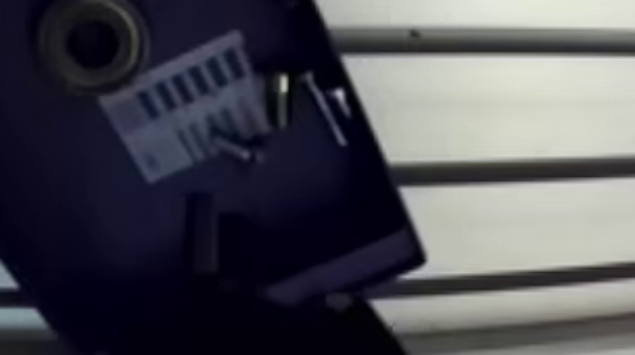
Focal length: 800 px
Measured from the camera, the farther of point x=588, y=151 and point x=9, y=5 is point x=588, y=151.
The range from the camera to point x=11, y=28 is 232 millimeters.
Seen from the camera, point x=253, y=159 lies at a depth of 259 millimeters.
In this image, the depth of point x=377, y=299 is roughly 311 millimeters.
Straight-line distance, point x=588, y=151 to point x=377, y=299: 99 millimeters.
The distance between the camera and point x=610, y=347 comes out to 329 millimeters.
The camera is separated from point x=364, y=82 by 265 millimeters.
The real-world distance between point x=11, y=28 and point x=364, y=82 is approximately 115 millimeters.
